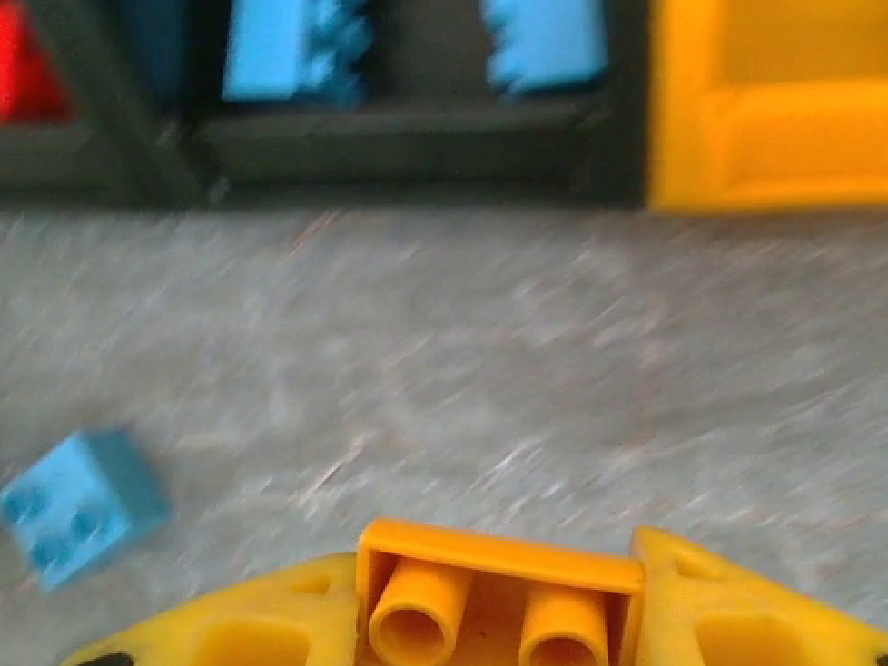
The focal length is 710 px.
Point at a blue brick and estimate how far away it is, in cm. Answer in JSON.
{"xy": [89, 499], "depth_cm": 19.5}
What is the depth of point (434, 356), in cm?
20.0
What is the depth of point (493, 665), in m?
0.080
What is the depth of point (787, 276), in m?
0.184
